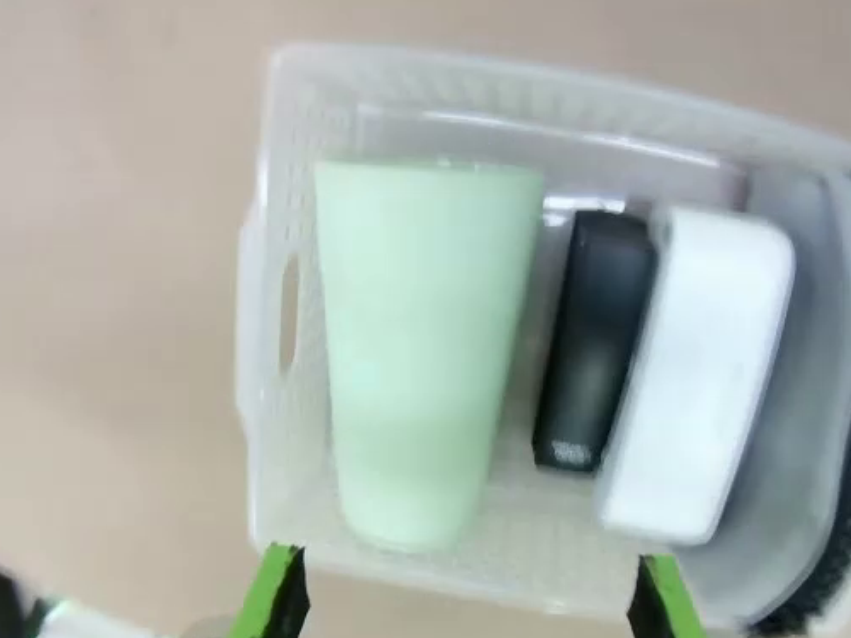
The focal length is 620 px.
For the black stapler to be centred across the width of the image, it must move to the left.
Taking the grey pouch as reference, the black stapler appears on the left side in the photo.
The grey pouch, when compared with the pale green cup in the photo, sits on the right.
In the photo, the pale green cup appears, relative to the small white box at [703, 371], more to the left.
